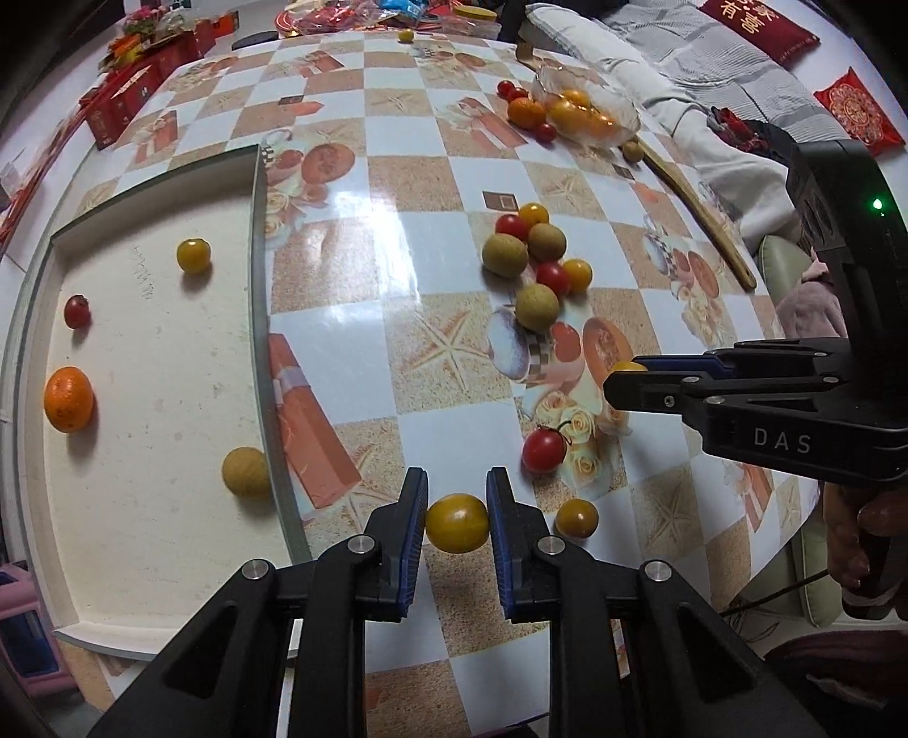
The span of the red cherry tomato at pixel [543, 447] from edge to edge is 2.2 cm.
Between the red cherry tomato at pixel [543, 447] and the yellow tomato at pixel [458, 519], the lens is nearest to the yellow tomato.
